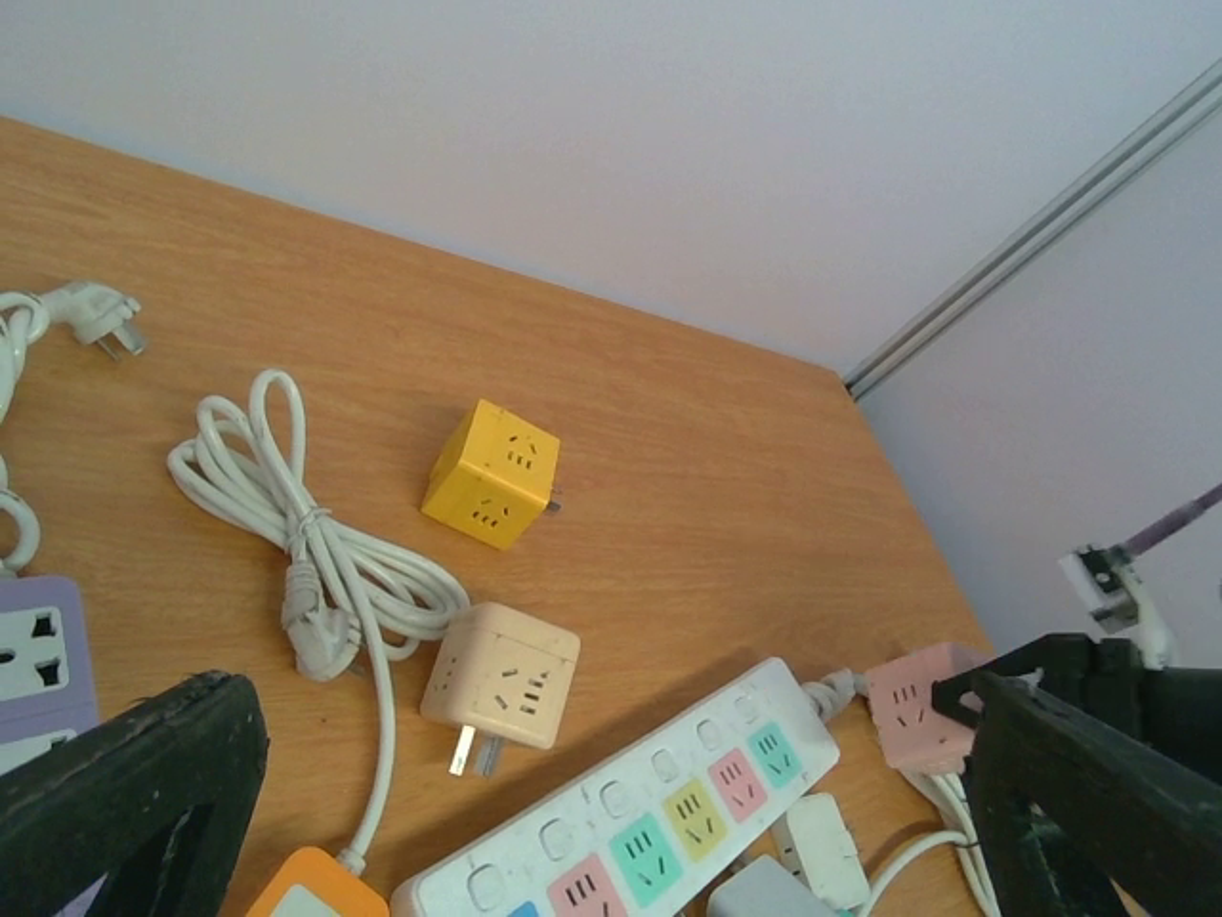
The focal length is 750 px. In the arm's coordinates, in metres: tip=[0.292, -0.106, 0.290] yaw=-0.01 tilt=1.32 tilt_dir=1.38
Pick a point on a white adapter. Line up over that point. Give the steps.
White adapter: at (503, 673)
Going straight down, the gripper lands: below the picture
Gap right in the picture ~ 0.084 m
Gap up in the picture ~ 0.136 m
Picture right, in the arm's axes = (cos(yaw), sin(yaw)) = (cos(-0.01), sin(-0.01)) = (1.000, -0.010)
Picture up, in the arm's axes = (-sin(yaw), cos(yaw)) = (0.010, 1.000)
Move = gap right * picture right + gap up * picture up = 0.084 * (1.000, -0.010) + 0.136 * (0.010, 1.000) = (0.085, 0.135) m
Target = tip + move = (0.292, -0.106) + (0.085, 0.135) = (0.377, 0.029) m
Length of the move = sqrt(0.085**2 + 0.135**2) = 0.160 m
Lined up to begin with (within 0.02 m)? 0.160 >= 0.02, so no
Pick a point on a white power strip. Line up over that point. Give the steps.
White power strip: at (631, 839)
Going straight down, the gripper lands: below the picture
Gap right in the picture ~ 0.179 m
Gap up in the picture ~ 0.090 m
Picture right, in the arm's axes = (cos(yaw), sin(yaw)) = (cos(-0.01), sin(-0.01)) = (1.000, -0.010)
Picture up, in the arm's axes = (-sin(yaw), cos(yaw)) = (0.010, 1.000)
Move = gap right * picture right + gap up * picture up = 0.179 * (1.000, -0.010) + 0.090 * (0.010, 1.000) = (0.180, 0.088) m
Target = tip + move = (0.292, -0.106) + (0.180, 0.088) = (0.472, -0.018) m
Length of the move = sqrt(0.180**2 + 0.088**2) = 0.200 m
Lined up to begin with (within 0.02 m)? 0.200 >= 0.02, so no
